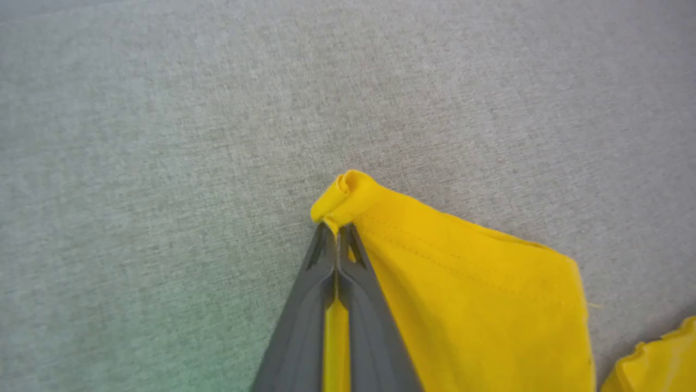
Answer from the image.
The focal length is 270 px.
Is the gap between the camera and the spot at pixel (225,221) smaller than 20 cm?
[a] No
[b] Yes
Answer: b
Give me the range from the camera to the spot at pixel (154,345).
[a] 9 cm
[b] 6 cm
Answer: a
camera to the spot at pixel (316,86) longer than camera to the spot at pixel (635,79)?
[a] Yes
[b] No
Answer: b
